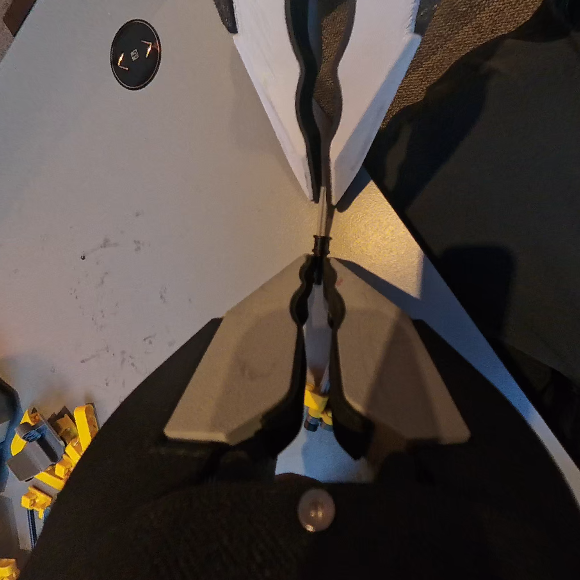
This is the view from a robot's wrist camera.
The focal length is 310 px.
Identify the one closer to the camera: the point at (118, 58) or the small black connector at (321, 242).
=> The small black connector at (321, 242).
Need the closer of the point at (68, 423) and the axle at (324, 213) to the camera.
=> The axle at (324, 213).
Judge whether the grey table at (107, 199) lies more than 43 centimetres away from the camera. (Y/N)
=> N.
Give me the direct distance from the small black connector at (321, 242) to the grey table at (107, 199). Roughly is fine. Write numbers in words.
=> Fourteen centimetres.
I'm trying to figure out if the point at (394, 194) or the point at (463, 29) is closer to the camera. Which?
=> The point at (394, 194).
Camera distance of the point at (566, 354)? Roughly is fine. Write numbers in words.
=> Twenty-one centimetres.
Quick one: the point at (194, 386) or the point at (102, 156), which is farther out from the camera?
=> The point at (102, 156).
